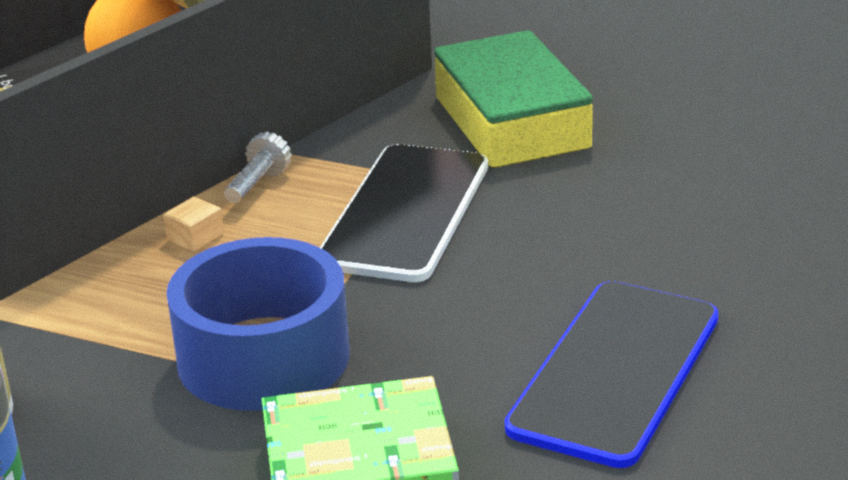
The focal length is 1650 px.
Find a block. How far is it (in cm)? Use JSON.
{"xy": [193, 224], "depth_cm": 98.8}
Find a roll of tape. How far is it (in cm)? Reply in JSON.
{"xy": [251, 294], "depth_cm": 92.5}
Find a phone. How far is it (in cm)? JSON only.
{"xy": [405, 212], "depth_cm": 101.0}
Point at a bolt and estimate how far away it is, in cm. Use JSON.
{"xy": [261, 163], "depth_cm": 104.8}
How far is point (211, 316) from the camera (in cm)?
91.7
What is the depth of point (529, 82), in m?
1.085
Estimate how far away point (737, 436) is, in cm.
83.0
